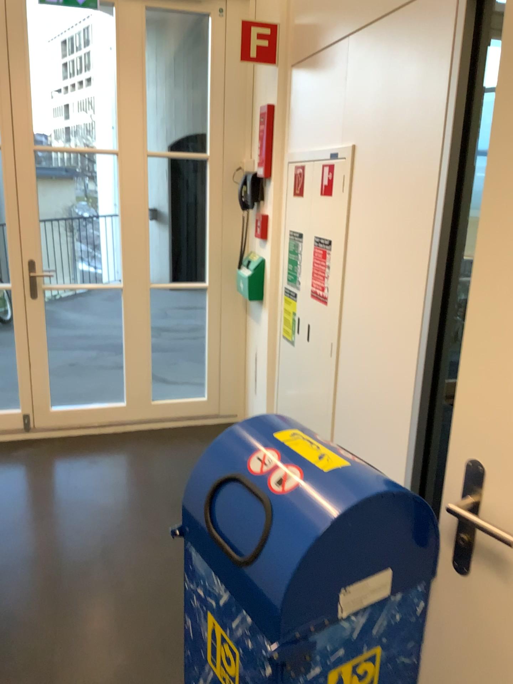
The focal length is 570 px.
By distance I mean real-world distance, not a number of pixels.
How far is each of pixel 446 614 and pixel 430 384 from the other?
83 centimetres

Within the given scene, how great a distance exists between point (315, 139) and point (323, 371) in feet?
3.44

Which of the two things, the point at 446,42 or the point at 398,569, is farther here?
the point at 446,42

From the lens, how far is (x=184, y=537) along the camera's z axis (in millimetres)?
1232

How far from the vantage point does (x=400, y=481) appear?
1.98 metres

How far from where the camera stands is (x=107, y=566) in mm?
2381

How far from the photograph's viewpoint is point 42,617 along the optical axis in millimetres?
2094

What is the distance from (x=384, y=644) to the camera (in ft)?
3.52

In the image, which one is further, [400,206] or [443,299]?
[400,206]

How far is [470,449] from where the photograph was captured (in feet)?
3.34

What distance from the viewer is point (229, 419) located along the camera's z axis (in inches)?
150

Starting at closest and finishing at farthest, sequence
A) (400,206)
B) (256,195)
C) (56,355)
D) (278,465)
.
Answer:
(278,465) → (400,206) → (256,195) → (56,355)

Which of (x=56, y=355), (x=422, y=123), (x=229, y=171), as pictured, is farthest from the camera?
(x=56, y=355)

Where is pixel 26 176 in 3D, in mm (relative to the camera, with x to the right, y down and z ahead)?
(-1300, -899, 3254)

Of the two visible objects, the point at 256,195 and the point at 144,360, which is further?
the point at 144,360

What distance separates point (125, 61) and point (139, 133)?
0.39m

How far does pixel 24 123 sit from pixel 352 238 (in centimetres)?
211

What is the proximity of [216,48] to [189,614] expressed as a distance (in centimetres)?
310

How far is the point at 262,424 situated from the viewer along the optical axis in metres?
1.22

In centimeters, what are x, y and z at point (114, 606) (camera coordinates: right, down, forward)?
(-53, 103, 216)

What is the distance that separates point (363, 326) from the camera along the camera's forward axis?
7.24 ft

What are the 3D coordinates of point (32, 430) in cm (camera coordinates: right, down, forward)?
(-138, 59, 353)

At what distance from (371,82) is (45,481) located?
2.47m
